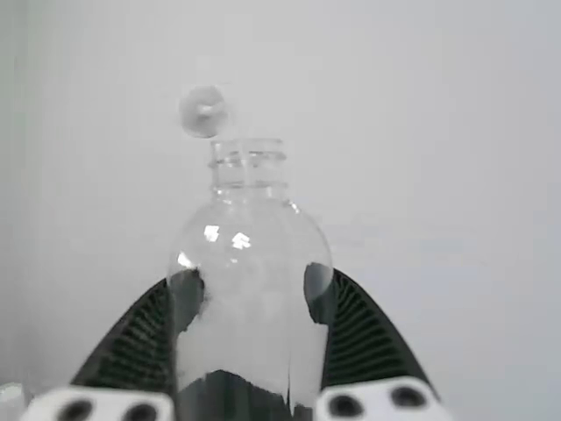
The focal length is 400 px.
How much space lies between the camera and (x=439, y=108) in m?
0.41

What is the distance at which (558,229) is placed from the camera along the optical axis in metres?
0.39

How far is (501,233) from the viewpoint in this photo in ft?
1.31

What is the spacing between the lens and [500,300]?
0.40 meters

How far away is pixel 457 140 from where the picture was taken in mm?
410

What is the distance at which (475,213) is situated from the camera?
0.41m

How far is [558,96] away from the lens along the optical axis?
1.254 feet

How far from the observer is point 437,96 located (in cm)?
41.2
